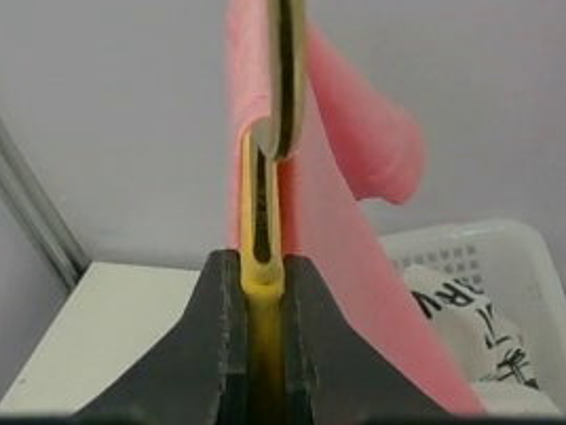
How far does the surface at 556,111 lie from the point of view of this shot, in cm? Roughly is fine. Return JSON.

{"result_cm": 58}

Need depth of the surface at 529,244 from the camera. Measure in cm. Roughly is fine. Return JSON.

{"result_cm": 63}

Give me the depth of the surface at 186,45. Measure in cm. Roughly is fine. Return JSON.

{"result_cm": 65}

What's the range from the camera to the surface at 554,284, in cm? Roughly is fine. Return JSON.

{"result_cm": 59}

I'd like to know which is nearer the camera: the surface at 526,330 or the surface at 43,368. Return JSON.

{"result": "surface at 526,330"}

